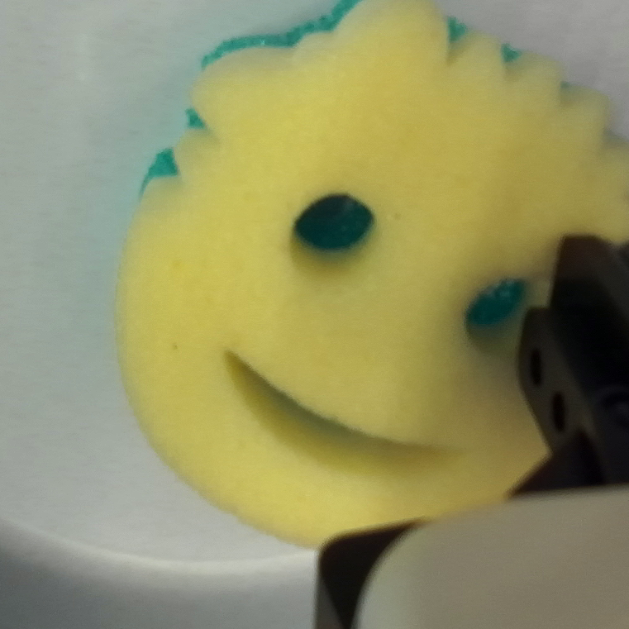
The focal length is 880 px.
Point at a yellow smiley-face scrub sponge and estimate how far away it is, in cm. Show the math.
Position in the image: (387, 169)
Endpoints: (244, 520), (483, 35)
Apparent span = √((483 − 244)² + (520 − 35)²) = 541 px
Physical span ≈ 9.7 cm
Distance = focal length × physical span ÷ apparent span = 880 × 9.7 ÷ 541 = 15.8 cm
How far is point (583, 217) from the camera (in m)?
0.151
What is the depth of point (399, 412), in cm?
16.2
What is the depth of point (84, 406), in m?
0.200
